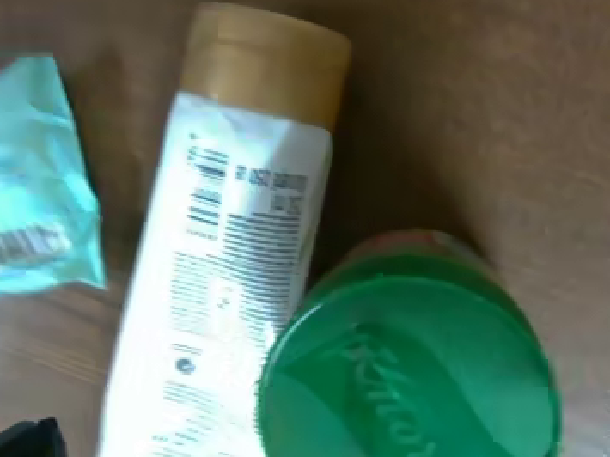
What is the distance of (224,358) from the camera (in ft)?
0.583

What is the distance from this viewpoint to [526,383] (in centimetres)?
11.2

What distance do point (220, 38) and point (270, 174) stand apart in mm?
39

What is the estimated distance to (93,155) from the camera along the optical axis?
21.7 centimetres

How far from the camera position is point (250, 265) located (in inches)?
6.47

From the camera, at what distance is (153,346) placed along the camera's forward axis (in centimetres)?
18.3

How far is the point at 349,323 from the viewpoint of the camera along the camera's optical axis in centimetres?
11.7

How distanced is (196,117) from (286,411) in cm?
8.4

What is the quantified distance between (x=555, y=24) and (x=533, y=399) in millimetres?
128

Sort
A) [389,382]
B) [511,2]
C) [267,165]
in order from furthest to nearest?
[511,2], [267,165], [389,382]

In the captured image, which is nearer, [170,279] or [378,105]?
[170,279]

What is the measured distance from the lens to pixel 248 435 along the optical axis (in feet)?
0.593

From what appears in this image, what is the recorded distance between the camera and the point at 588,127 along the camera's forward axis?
0.598 feet

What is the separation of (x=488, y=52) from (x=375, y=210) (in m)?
0.065

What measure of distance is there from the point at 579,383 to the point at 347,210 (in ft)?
0.336

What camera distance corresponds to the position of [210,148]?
0.157m

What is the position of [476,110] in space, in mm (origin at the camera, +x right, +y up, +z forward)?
(58, 40, 189)

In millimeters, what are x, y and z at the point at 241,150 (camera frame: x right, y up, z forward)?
(-17, 21, 156)

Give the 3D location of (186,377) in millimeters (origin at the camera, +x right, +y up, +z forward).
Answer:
(-39, -50, 185)

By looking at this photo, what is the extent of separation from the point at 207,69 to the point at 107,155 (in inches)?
3.08

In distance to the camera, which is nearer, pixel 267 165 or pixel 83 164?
pixel 267 165

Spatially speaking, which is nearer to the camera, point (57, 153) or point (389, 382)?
point (389, 382)

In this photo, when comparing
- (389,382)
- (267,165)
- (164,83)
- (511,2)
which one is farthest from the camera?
(164,83)
